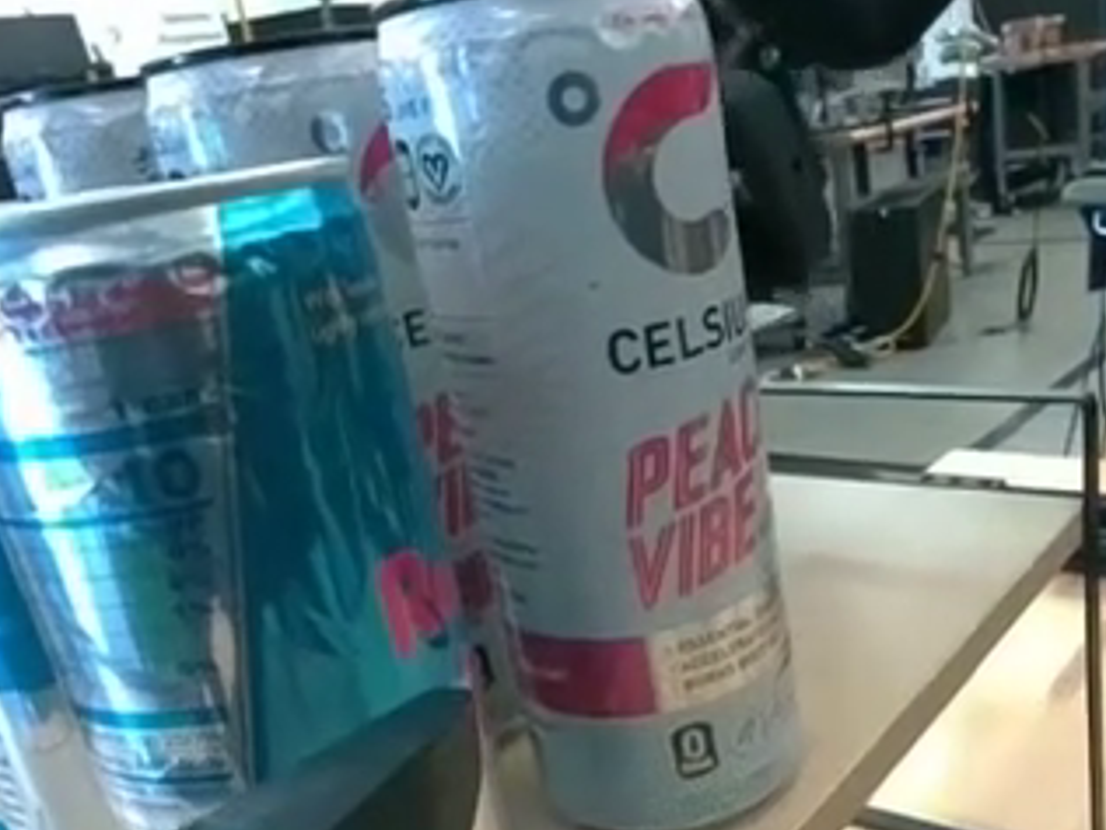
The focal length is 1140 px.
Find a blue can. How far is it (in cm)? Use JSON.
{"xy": [155, 327], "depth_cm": 12.0}
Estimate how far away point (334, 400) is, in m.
0.134
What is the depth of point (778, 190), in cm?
32.6
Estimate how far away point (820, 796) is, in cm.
23.4
